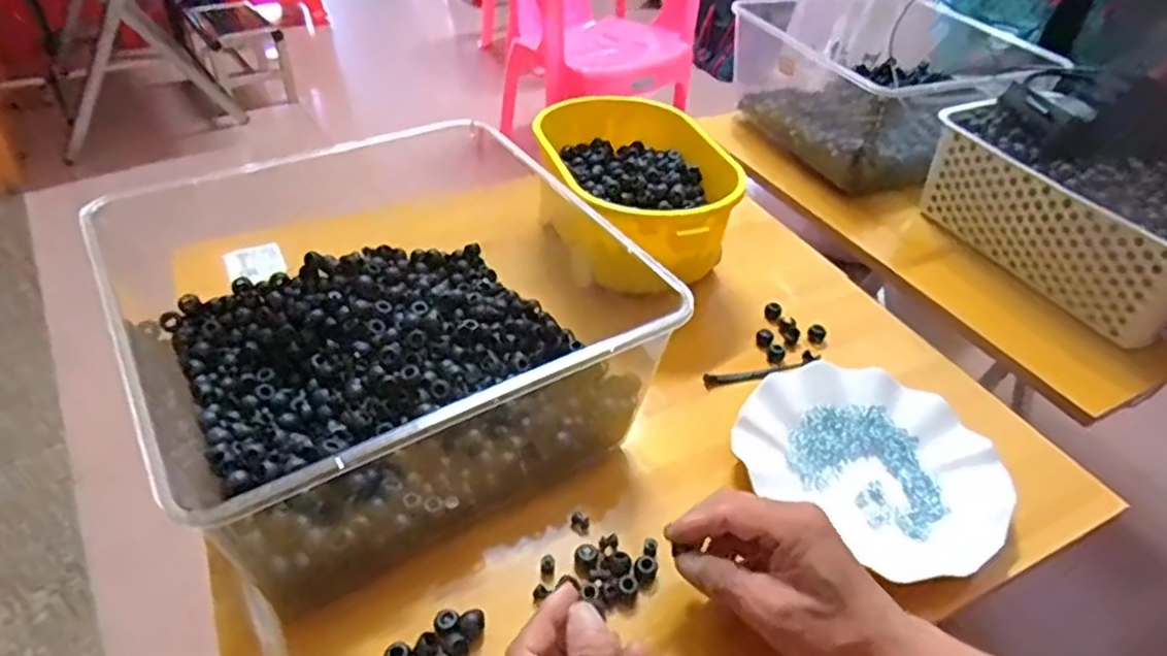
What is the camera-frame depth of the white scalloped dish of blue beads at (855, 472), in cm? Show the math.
Edges: (758, 386), (1002, 548)
True size parallel to the image plane ≈ 21.4 cm
Size in pixels = √((1002 - 758)² + (548 - 386)²) = 293 px
Focal length ≈ 700 px
Depth = focal length · true size / size in pixels = 700 · 21.4 / 293 = 51.1 cm
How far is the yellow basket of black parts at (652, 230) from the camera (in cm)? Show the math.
Edges: (542, 195), (744, 194)
True size parallel to the image plane ≈ 19.8 cm
Size in pixels = √((744 - 542)² + (195 - 194)²) = 202 px
Depth = focal length · true size / size in pixels = 700 · 19.8 / 202 = 68.6 cm
